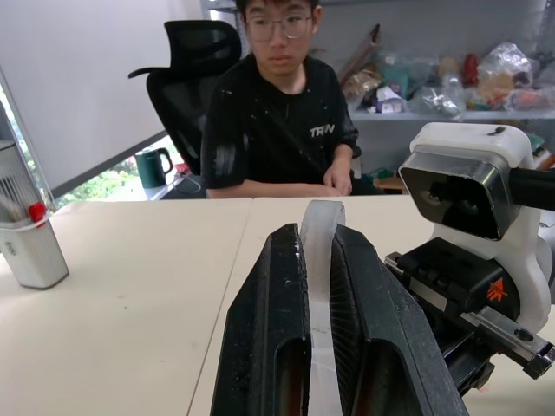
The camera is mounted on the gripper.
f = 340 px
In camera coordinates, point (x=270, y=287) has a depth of 0.069 meters.
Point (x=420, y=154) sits 0.150 meters from the camera.
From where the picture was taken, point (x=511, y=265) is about 0.154 meters away.
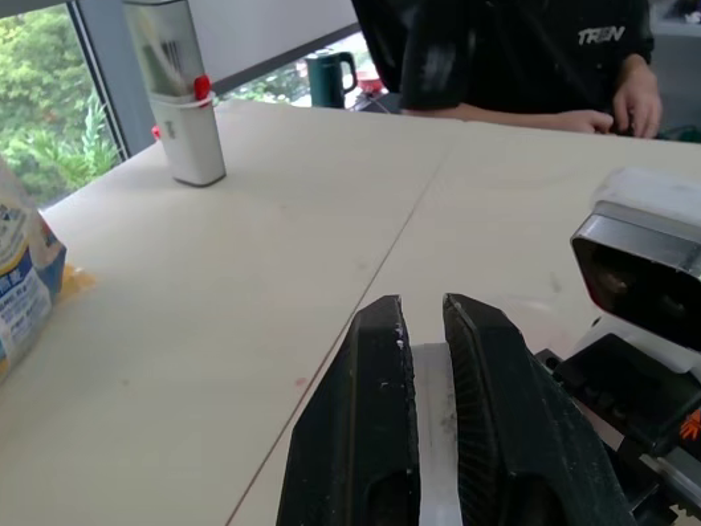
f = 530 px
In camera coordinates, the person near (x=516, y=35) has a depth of 0.871 meters.
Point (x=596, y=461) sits 0.061 meters from the camera.
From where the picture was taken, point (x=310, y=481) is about 0.061 meters away.
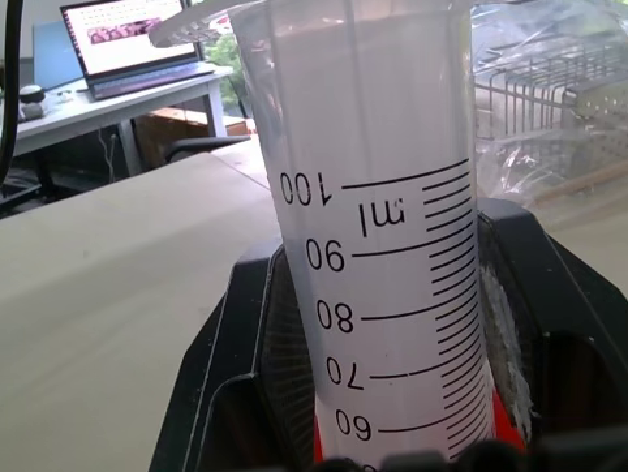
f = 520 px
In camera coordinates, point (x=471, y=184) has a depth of 0.074 meters.
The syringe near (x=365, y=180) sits 0.069 meters from the camera.
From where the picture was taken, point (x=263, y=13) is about 0.068 meters away.
